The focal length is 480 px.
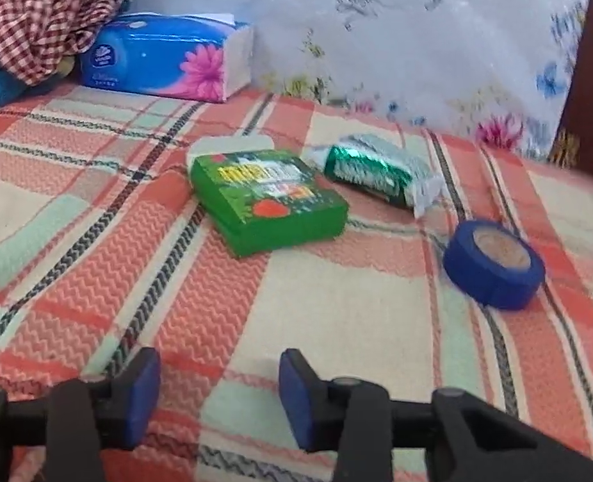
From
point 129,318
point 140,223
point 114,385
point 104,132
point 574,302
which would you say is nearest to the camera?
point 114,385

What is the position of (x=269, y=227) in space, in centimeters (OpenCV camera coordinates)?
(-1.2, -0.6, 21.0)

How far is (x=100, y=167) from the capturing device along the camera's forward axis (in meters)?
0.254

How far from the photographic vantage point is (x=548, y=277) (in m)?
0.257

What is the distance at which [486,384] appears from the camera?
17.7 cm

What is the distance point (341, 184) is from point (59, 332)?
0.188 m

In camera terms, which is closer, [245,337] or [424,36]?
[245,337]

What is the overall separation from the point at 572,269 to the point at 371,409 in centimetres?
25.0

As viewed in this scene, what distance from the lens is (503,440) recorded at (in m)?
0.082

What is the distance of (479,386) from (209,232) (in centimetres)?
13.9

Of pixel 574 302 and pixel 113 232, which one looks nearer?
pixel 113 232

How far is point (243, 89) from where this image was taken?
424mm

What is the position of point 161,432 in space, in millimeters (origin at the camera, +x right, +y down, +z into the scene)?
(-39, 58, 131)

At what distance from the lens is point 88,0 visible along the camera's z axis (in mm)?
330

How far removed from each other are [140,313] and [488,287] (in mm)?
160

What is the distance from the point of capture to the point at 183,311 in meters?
0.177

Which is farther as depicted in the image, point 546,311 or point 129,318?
point 546,311

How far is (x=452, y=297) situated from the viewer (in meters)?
0.220

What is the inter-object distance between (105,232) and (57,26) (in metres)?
0.197

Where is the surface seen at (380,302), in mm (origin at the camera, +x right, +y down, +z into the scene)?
(37, 27, 207)

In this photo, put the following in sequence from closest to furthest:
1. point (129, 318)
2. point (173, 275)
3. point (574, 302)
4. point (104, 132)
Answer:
point (129, 318), point (173, 275), point (574, 302), point (104, 132)

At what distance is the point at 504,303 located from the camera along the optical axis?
0.220 meters

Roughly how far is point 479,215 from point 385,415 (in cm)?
24.5
